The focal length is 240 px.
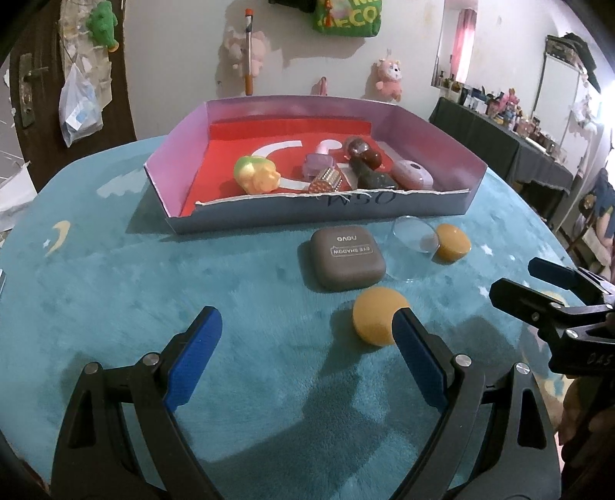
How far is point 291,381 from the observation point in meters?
0.11

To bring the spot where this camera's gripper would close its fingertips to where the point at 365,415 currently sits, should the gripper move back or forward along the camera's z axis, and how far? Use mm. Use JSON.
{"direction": "back", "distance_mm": 30}

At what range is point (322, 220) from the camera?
0.20m

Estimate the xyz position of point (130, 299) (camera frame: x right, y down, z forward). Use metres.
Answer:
(-0.128, 0.040, 0.135)

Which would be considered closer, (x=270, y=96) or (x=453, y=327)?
(x=453, y=327)

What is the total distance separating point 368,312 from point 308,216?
0.09m

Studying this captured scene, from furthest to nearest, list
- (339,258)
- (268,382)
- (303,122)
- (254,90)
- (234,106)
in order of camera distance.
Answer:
1. (254,90)
2. (303,122)
3. (234,106)
4. (339,258)
5. (268,382)

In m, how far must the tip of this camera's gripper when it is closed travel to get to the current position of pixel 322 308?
0.02

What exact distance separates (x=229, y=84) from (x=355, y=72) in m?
0.66

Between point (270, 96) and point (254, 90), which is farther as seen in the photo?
point (254, 90)

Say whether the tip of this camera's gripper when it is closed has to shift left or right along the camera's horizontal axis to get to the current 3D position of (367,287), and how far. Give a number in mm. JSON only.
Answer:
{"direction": "right", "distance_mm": 44}

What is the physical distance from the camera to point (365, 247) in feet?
0.53

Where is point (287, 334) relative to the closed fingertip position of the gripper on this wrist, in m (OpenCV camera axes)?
(-0.011, 0.018, 0.003)

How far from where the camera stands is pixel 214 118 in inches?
11.85

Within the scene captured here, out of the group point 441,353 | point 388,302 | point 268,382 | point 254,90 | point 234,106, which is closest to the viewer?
point 441,353

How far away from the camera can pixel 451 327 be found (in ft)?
0.45

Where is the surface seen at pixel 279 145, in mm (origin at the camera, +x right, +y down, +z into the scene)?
(-37, -142, 315)

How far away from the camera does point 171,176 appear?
178 mm

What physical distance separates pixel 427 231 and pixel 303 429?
153 millimetres

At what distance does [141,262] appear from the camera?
15.9 cm

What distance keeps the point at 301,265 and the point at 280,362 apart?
0.07 metres

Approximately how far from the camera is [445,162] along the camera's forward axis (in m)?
0.26

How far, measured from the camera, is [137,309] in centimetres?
13.1

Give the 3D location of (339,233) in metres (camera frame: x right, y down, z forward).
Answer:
(0.025, -0.009, 0.171)

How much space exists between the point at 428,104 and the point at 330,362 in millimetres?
1622

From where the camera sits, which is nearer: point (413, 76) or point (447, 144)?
point (447, 144)

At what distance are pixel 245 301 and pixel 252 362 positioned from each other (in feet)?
0.13
